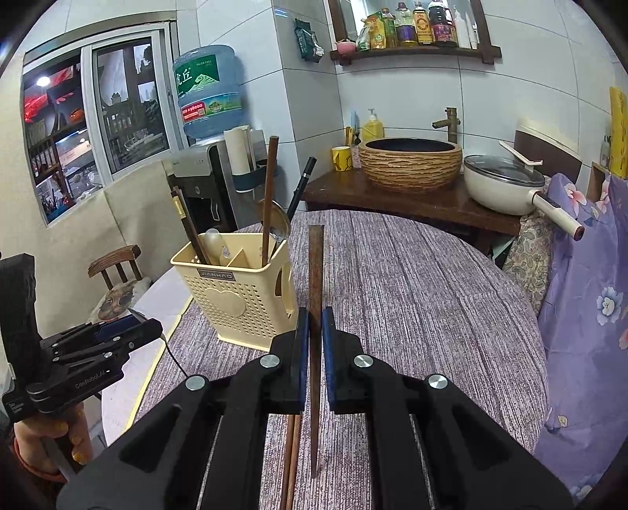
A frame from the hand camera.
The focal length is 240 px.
<question>How far does the spot at pixel [198, 177] lie from the point of view of this shot?</question>
<answer>~0.817 metres</answer>
<question>At what distance from the camera does the lidded white pan located at [504, 184] appear?</question>
<answer>~0.464 metres</answer>
<question>Compare the spot at pixel [156, 397] with the woven brown basin located at [409, 163]: which one is closer to the camera?</question>
<answer>the spot at pixel [156, 397]</answer>
<question>When you look at this picture and think about how far things are from the camera, which would you say is nearer, the spot at pixel [221, 96] or the spot at pixel [174, 212]?</question>
<answer>the spot at pixel [221, 96]</answer>
<question>Guess how far the spot at pixel [126, 197] is from the lens.</question>
<answer>~0.756 metres</answer>
